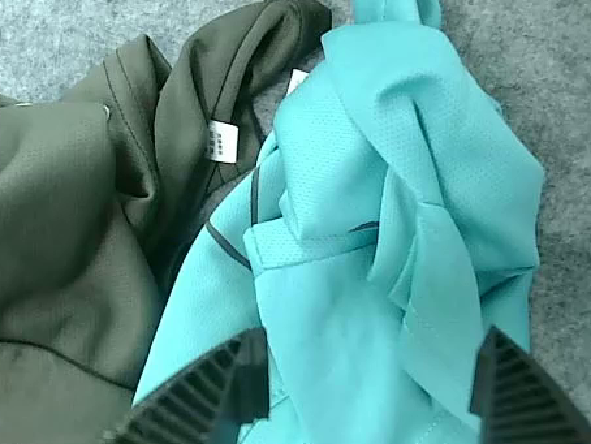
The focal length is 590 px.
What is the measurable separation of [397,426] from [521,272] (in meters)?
0.07

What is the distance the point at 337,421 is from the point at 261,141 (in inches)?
4.30

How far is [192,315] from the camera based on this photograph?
19.8 centimetres

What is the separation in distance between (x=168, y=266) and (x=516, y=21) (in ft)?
0.53

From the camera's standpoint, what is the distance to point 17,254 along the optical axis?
0.18 m

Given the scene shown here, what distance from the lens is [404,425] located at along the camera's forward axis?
19.6cm

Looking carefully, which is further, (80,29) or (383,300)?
(80,29)

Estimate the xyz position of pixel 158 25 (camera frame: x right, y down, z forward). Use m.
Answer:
(-0.057, -0.081, 0.248)

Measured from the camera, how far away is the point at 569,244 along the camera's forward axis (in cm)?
22.0

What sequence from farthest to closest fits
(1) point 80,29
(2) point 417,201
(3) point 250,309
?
1. (1) point 80,29
2. (3) point 250,309
3. (2) point 417,201

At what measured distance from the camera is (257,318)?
0.660ft

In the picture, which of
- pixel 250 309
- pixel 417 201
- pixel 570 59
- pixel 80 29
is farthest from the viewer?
pixel 80 29

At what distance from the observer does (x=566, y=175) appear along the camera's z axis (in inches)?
8.75

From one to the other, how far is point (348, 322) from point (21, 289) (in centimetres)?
10.4

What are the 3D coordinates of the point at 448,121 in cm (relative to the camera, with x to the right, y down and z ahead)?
(4.5, -2.9, 17.3)

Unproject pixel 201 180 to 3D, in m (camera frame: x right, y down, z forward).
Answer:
(-0.036, -0.016, 0.228)

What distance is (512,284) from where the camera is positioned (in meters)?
0.21

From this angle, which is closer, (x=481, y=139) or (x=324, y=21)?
(x=481, y=139)

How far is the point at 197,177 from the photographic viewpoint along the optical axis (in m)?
0.22

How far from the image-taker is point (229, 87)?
218 millimetres

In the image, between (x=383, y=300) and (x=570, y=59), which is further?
(x=570, y=59)

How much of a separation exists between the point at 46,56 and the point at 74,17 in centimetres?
2.0

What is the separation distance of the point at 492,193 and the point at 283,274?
70 millimetres
